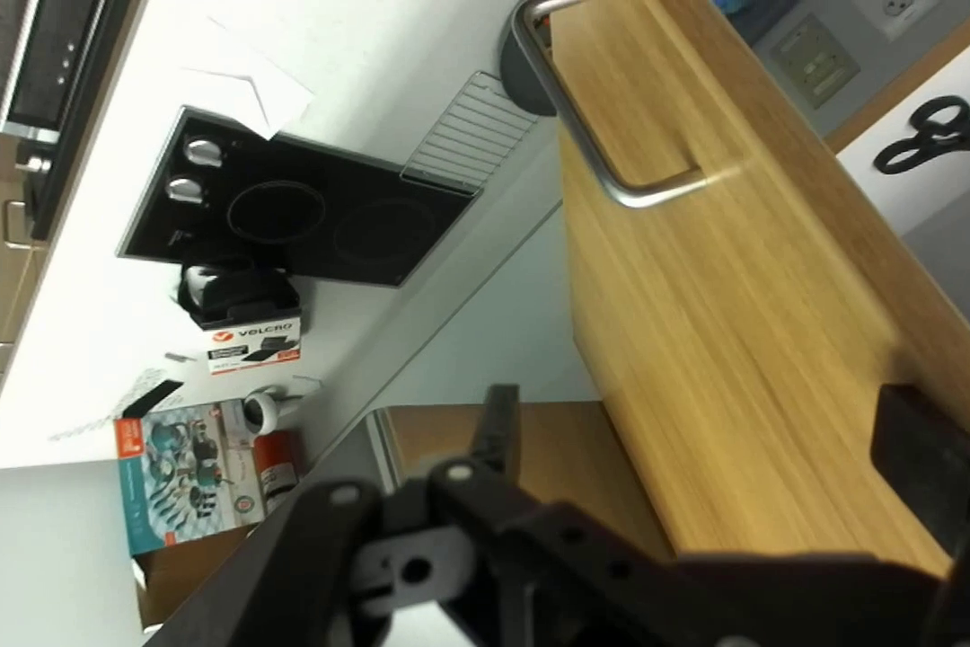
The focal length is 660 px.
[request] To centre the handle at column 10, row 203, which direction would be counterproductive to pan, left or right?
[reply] Right.
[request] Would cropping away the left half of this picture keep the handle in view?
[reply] No.
